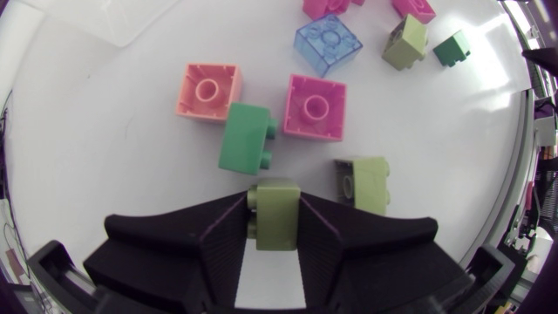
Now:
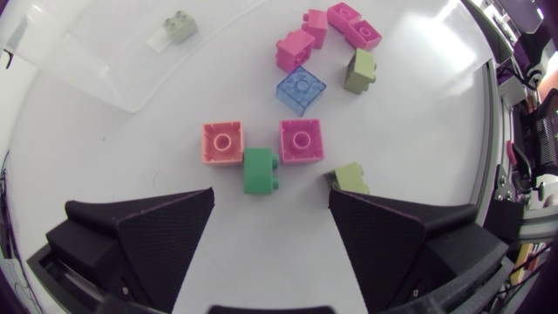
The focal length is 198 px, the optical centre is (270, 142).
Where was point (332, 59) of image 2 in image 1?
[373, 21]
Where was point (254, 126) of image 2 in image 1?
[257, 79]
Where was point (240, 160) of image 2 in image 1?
[224, 118]
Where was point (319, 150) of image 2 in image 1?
[338, 127]
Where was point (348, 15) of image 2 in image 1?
out of view
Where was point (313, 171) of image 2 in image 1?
[323, 155]
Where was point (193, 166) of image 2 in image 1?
[170, 116]
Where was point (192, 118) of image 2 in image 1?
[182, 57]
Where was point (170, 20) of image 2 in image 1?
out of view
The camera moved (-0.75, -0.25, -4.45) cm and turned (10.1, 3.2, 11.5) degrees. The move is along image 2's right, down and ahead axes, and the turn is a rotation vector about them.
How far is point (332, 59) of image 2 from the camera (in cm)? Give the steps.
Match in image 1: (373, 21)
Lens distortion: too large to triangulate
Estimated depth ≈ 19.0 cm
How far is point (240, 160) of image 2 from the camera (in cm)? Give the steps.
Match in image 1: (224, 118)
Lens distortion: small
Without the rotation = (224, 118) rotated by (-10.1, -3.2, -11.5) degrees = (212, 164)
Parallax in x = 212 - 240 = -28 px
Pixels from centre = 212 - 270 = -58 px
Depth = (focal length * move right - pixels from centre * move ahead) / parallax = (198 * (-0.75) - (-58) * (-4.45)) / (-28) = (-148.5 - 258.1) / (-28) = -406.6 / (-28) = 14.5 cm
